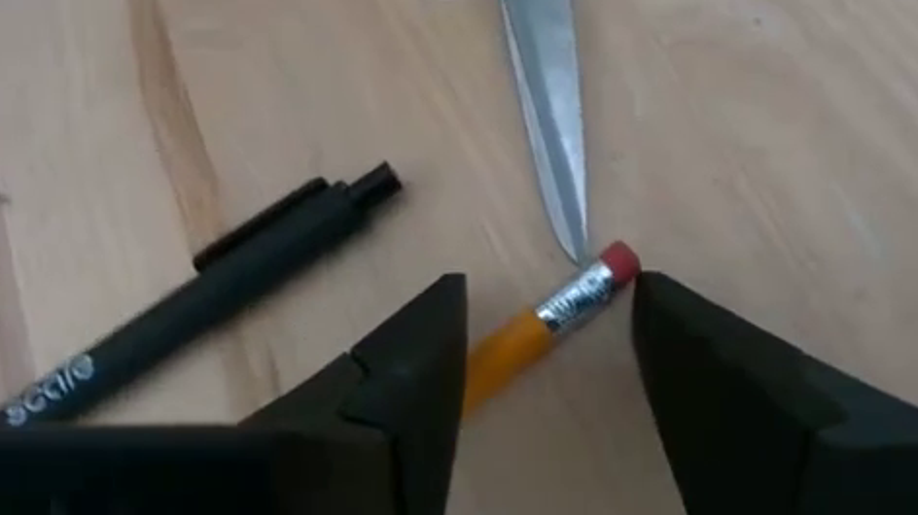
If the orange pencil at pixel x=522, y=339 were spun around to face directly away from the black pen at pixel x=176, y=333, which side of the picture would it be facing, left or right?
right
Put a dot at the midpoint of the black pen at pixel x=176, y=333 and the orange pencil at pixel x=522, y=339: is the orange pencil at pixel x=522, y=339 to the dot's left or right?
right
